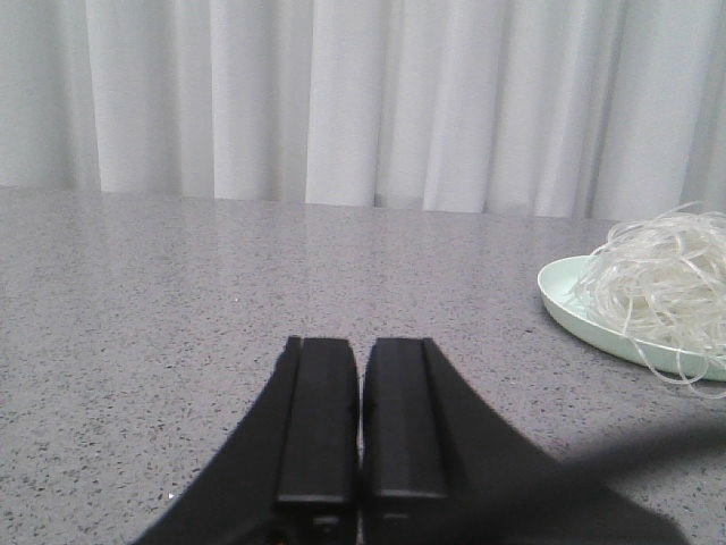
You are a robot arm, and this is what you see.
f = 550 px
- How big is the depth gap between the spot at (x=387, y=85) and the spot at (x=505, y=290)?
- 9.6 inches.
- How big is the depth gap between the spot at (x=568, y=83) and the spot at (x=602, y=502)?
- 23.5 inches.
- How big is the depth gap between the spot at (x=102, y=143) and the spot at (x=311, y=281)?
- 10.1 inches.
